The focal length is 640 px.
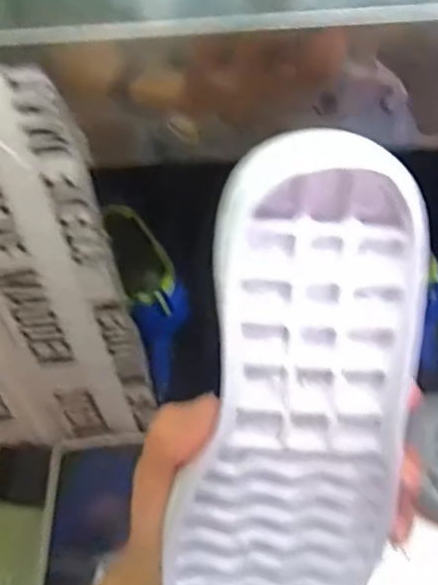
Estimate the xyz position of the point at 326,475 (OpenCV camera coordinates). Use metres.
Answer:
(0.043, 0.069, 0.258)

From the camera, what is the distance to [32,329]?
0.433 meters

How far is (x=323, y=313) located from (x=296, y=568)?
115 millimetres

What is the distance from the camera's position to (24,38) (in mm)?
283

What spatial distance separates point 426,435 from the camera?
0.487 metres

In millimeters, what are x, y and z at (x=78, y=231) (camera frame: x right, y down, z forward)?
(-77, -36, 367)

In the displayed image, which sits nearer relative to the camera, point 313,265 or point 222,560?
point 313,265

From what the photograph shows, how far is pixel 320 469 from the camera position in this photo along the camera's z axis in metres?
0.257

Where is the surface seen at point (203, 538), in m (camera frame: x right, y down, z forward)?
(-0.005, 0.095, 0.274)

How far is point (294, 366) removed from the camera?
0.234 meters

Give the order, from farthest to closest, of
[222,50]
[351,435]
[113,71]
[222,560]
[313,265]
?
1. [113,71]
2. [222,50]
3. [222,560]
4. [351,435]
5. [313,265]

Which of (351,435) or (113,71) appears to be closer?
(351,435)

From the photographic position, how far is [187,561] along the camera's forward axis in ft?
0.912

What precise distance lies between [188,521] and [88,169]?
17.8 cm

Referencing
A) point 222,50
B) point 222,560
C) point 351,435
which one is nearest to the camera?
point 351,435

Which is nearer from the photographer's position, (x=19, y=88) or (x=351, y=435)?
(x=351, y=435)

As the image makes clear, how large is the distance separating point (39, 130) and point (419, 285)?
0.198 metres

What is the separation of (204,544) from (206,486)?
0.030 m

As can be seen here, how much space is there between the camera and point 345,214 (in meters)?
0.215

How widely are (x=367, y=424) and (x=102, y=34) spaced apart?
0.198 metres

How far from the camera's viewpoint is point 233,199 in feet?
0.719

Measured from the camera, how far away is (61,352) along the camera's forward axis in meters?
0.450
